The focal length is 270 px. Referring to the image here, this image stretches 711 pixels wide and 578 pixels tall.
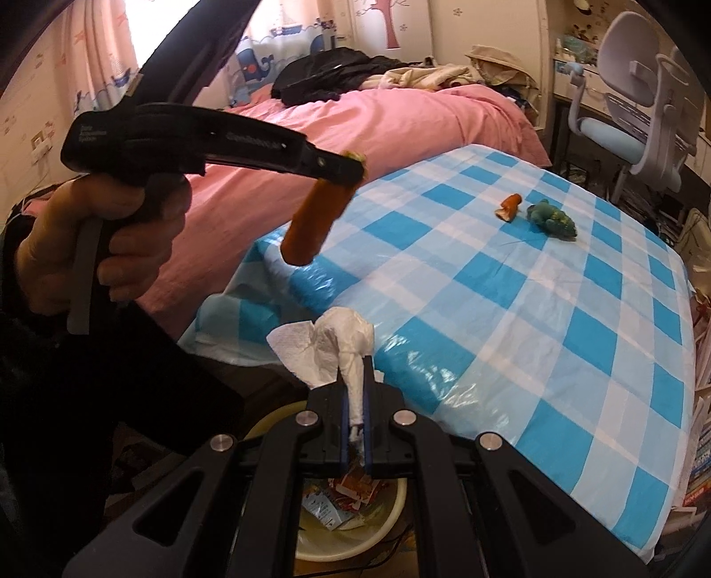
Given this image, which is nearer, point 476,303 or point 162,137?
point 162,137

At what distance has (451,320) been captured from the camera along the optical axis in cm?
19.8

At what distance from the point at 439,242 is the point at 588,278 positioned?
0.174 metres

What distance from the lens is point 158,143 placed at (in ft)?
0.235

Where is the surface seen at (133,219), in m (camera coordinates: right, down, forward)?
(-0.118, -0.042, 0.105)

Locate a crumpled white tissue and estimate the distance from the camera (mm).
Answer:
[338, 351], 120 mm

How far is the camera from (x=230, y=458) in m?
0.059

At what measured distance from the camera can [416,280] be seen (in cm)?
22.9

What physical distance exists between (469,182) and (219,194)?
1.132 feet

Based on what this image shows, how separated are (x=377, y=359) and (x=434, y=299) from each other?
0.071 metres

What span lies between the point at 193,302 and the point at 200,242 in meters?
0.076

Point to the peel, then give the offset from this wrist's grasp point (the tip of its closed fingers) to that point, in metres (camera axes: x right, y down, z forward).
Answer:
(318, 222), offset (-0.026, -0.086, 0.044)

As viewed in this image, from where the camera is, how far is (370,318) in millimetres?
203

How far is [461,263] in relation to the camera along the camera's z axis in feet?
0.789

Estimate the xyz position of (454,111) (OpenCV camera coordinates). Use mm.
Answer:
(235, -445, 508)

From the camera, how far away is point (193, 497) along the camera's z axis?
4.8 centimetres

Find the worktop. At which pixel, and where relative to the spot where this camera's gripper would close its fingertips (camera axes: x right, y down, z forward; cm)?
[556, 356], offset (15.0, 0.7, 3.4)

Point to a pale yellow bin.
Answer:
[391, 511]

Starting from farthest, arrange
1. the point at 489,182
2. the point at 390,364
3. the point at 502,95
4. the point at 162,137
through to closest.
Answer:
the point at 502,95, the point at 489,182, the point at 390,364, the point at 162,137

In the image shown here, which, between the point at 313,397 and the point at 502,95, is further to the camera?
the point at 502,95

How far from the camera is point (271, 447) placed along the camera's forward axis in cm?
6.5
